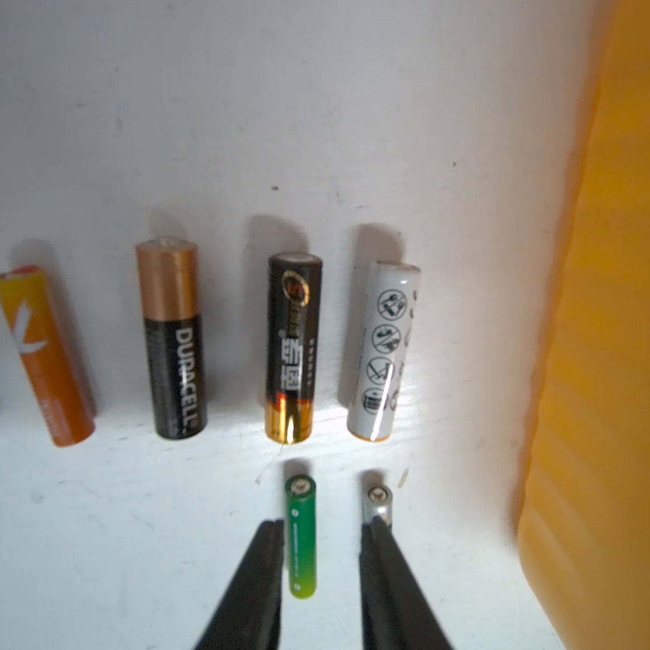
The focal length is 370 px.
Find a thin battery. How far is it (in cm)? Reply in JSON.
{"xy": [173, 345], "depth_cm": 9.1}
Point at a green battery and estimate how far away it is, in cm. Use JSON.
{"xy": [299, 486], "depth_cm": 12.1}
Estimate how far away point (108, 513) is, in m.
0.118
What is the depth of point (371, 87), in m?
0.090
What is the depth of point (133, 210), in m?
0.091
